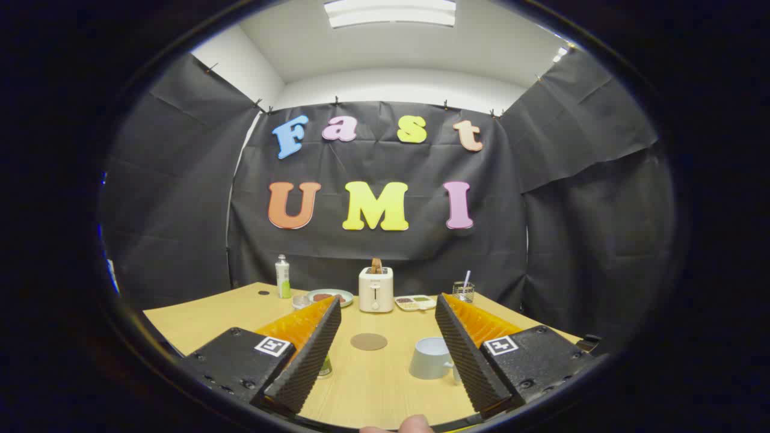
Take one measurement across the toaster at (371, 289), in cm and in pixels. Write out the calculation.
Real span ≈ 11.8 cm
Opposite edges: (358, 289), (393, 289)
Apparent span = 393 - 358 = 35 px
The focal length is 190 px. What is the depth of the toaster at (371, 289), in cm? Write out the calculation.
Depth = focal length · real span / apparent span = 190 · 11.8 / 35 = 64.1 cm
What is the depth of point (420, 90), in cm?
111.7
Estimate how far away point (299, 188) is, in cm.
95.8
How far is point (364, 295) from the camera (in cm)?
61.7
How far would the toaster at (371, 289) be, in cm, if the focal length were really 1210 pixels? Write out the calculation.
Depth = focal length · real span / apparent span = 1210 · 11.8 / 35 = 407.9 cm
